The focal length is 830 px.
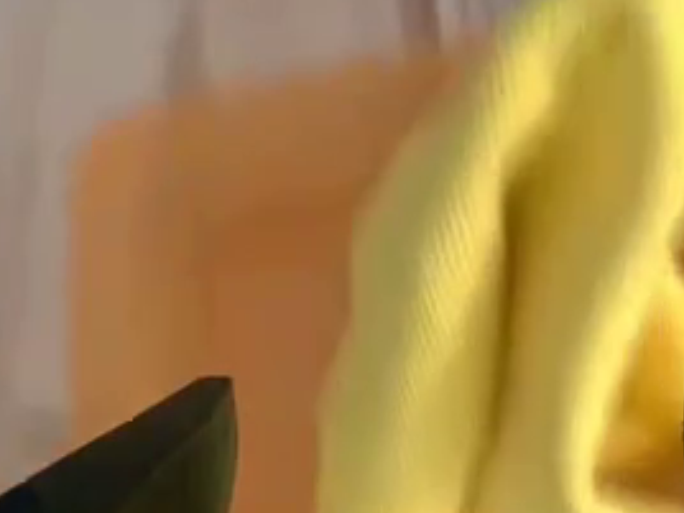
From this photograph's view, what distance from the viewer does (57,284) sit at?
1.121ft

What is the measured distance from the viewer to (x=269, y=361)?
30.4 cm

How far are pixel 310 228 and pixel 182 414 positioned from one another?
8.82 inches

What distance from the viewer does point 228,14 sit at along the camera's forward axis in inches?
14.05

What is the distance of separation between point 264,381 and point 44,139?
0.501 ft

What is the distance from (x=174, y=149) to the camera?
1.116ft

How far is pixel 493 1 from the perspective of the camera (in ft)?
1.045

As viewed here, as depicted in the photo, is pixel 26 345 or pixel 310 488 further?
pixel 26 345

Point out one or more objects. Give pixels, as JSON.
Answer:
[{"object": "yellow towel", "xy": [557, 320]}]

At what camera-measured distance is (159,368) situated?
315 millimetres

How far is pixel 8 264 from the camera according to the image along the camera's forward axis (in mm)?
352

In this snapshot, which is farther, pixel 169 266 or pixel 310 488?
pixel 169 266

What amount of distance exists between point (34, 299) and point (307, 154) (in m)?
0.126

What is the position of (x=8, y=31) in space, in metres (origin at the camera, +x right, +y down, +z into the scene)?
(-0.152, -0.103, 0.393)

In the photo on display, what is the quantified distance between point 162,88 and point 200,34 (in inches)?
1.11

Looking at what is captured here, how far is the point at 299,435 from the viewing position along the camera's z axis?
0.292m

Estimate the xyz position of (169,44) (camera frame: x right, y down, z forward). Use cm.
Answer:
(-7.3, -9.0, 36.2)
